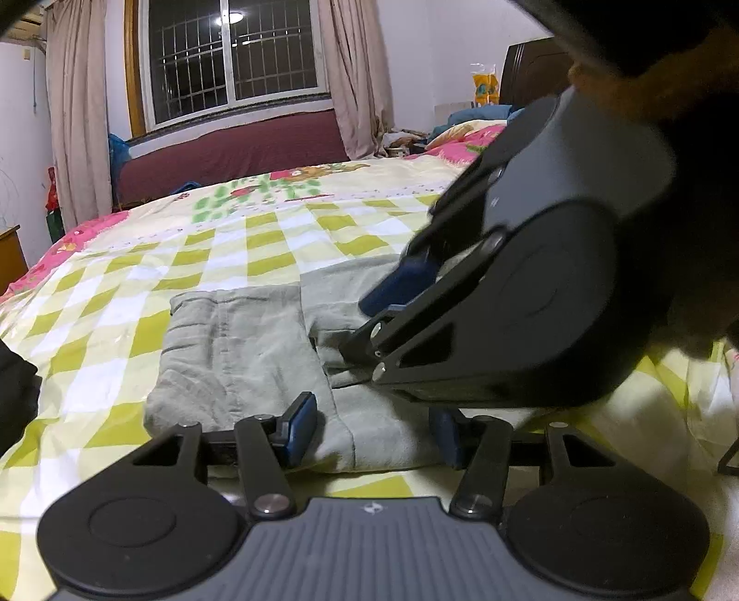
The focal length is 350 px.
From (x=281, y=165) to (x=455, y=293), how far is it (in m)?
2.20

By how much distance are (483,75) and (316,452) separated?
78.26 inches

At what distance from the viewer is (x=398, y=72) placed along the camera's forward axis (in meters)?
1.98

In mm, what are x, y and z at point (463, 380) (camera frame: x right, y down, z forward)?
(19, 12, 67)

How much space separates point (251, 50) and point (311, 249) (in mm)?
2462

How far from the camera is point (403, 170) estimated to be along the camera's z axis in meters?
0.87

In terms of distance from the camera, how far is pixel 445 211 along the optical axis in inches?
5.55

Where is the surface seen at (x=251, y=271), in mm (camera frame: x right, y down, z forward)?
(-134, -56, 360)

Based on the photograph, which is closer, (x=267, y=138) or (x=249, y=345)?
(x=249, y=345)

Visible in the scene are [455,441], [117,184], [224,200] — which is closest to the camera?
[455,441]

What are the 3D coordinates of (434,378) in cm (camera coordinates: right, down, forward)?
(1.4, 1.3, 7.6)

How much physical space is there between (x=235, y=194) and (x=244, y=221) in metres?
0.36

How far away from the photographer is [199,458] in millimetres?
77

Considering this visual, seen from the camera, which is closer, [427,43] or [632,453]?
[632,453]

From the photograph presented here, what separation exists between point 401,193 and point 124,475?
2.314 ft

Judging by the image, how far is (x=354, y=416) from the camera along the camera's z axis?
153mm

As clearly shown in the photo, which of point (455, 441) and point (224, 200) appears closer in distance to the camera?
point (455, 441)

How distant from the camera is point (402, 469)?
12.9 centimetres

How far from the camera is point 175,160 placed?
1.77 meters

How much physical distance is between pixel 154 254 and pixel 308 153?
181.5cm

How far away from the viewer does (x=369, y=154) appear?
2.06m

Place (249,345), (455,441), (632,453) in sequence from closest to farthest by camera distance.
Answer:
(455,441) → (632,453) → (249,345)

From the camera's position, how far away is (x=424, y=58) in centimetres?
192.5
